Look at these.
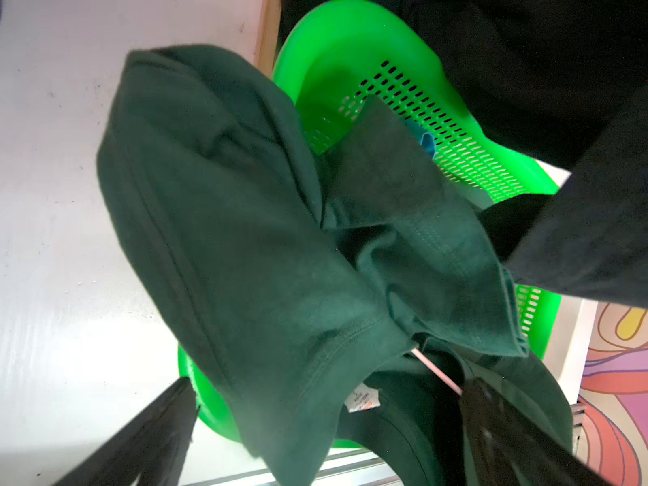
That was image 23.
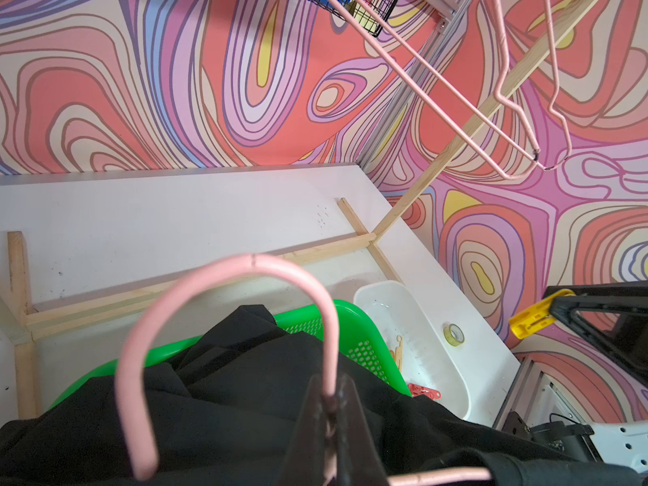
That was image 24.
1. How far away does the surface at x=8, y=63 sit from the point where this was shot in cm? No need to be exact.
34
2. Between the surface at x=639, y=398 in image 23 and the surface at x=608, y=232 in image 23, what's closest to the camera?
surface at x=608, y=232 in image 23
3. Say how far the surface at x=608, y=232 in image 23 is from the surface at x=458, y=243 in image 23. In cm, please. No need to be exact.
5
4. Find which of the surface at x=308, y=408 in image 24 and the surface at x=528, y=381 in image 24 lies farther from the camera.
surface at x=528, y=381 in image 24
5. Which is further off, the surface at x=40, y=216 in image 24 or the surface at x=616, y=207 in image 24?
surface at x=616, y=207 in image 24
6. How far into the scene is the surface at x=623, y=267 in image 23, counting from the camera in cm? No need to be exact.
10
